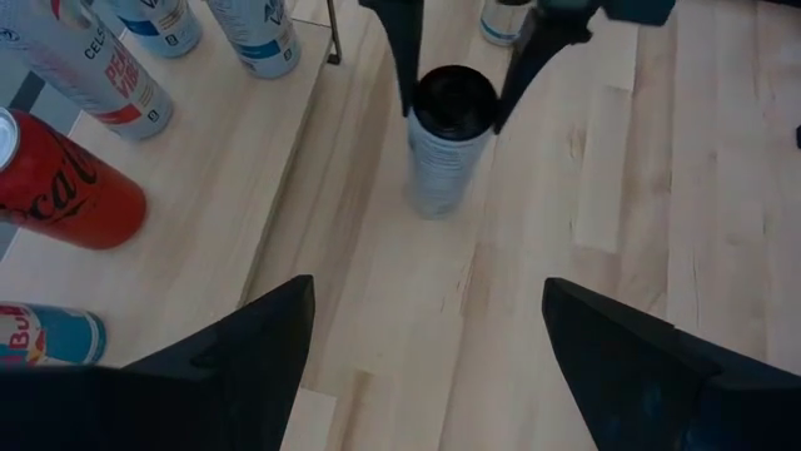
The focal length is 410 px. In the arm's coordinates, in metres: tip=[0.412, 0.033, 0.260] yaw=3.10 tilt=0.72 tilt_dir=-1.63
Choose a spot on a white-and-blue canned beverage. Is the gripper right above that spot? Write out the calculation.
White-and-blue canned beverage: pixel (254, 20)
Going straight down, the gripper lands at: (410, 360)
Gap right in the picture ≈ -0.124 m
Gap up in the picture ≈ 0.241 m
Picture right, in the arm's axes = (cos(yaw), sin(yaw)) = (cos(3.10), sin(3.10)) = (-0.999, 0.042)
Picture up, in the arm's axes = (-sin(yaw), cos(yaw)) = (-0.042, -0.999)
Move = gap right × picture right + gap up × picture up = -0.124 × (-0.999, 0.042) + 0.241 × (-0.042, -0.999) = (0.114, -0.246) m
Goal = tip + move = (0.412, 0.033) + (0.114, -0.246) = (0.526, -0.213) m
Length of the move = √(0.114² + (-0.246)²) = 0.271 m
Lined up (within 0.02 m)? 0.271 ≥ 0.02, so no
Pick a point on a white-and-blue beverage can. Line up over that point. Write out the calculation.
White-and-blue beverage can: pixel (454, 102)
Going straight down, the gripper lands at: (410, 360)
Gap right in the picture ≈ 0.023 m
Gap up in the picture ≈ 0.144 m
Picture right, in the arm's axes = (cos(yaw), sin(yaw)) = (cos(3.10), sin(3.10)) = (-0.999, 0.042)
Picture up, in the arm's axes = (-sin(yaw), cos(yaw)) = (-0.042, -0.999)
Move = gap right × picture right + gap up × picture up = 0.023 × (-0.999, 0.042) + 0.144 × (-0.042, -0.999) = (-0.029, -0.143) m
Goal = tip + move = (0.412, 0.033) + (-0.029, -0.143) = (0.383, -0.110) m
Length of the move = √((-0.029)² + (-0.143)²) = 0.146 m
Lined up already (within 0.02 m)? 0.146 ≥ 0.02, so no
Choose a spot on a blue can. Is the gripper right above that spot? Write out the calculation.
Blue can: pixel (51, 336)
Going straight down, the gripper lands at: (410, 360)
Gap right in the picture ≈ -0.237 m
Gap up in the picture ≈ 0.007 m
Picture right, in the arm's axes = (cos(yaw), sin(yaw)) = (cos(3.10), sin(3.10)) = (-0.999, 0.042)
Picture up, in the arm's axes = (-sin(yaw), cos(yaw)) = (-0.042, -0.999)
Move = gap right × picture right + gap up × picture up = -0.237 × (-0.999, 0.042) + 0.007 × (-0.042, -0.999) = (0.236, -0.017) m
Goal = tip + move = (0.412, 0.033) + (0.236, -0.017) = (0.648, 0.016) m
Length of the move = √(0.236² + (-0.017)²) = 0.237 m
Lined up (within 0.02 m)? 0.237 ≥ 0.02, so no
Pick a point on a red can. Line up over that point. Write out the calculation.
Red can: pixel (70, 199)
Going straight down, the gripper lands at: (410, 360)
Gap right in the picture ≈ -0.225 m
Gap up in the picture ≈ 0.090 m
Picture right, in the arm's axes = (cos(yaw), sin(yaw)) = (cos(3.10), sin(3.10)) = (-0.999, 0.042)
Picture up, in the arm's axes = (-sin(yaw), cos(yaw)) = (-0.042, -0.999)
Move = gap right × picture right + gap up × picture up = -0.225 × (-0.999, 0.042) + 0.090 × (-0.042, -0.999) = (0.221, -0.099) m
Goal = tip + move = (0.412, 0.033) + (0.221, -0.099) = (0.633, -0.066) m
Length of the move = √(0.221² + (-0.099)²) = 0.242 m
Lined up already (within 0.02 m)? 0.242 ≥ 0.02, so no
